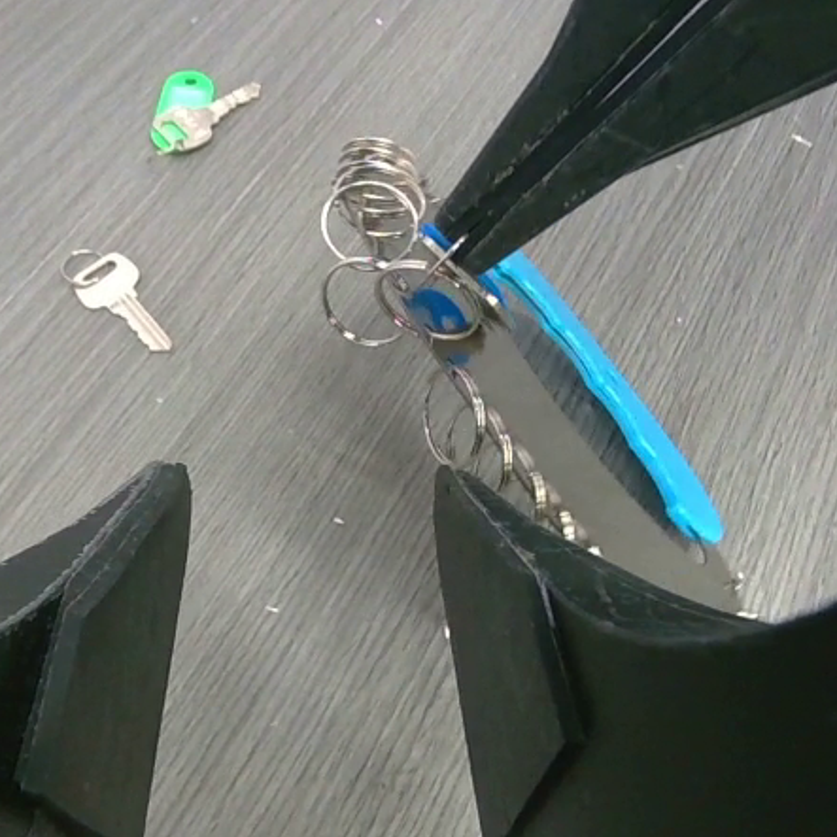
**Question:** Setting something down next to the plain silver key @ column 119, row 295 but not between the light-blue plastic strip @ column 607, row 395 and the plain silver key @ column 119, row 295, which side of the plain silver key @ column 119, row 295 should it go, right or left?
**Answer:** left

**Question:** Which way, left or right in the image, would the plain silver key @ column 119, row 295 be shoved if the light-blue plastic strip @ column 607, row 395 were pushed straight into it?
**Answer:** left

